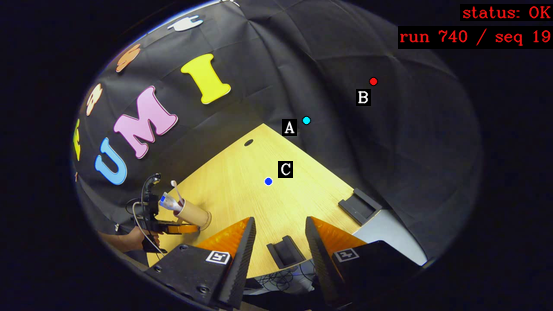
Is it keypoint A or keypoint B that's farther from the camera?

Keypoint A

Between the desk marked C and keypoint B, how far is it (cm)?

Around 51.0cm

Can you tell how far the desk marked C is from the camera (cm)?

Around 40.6cm

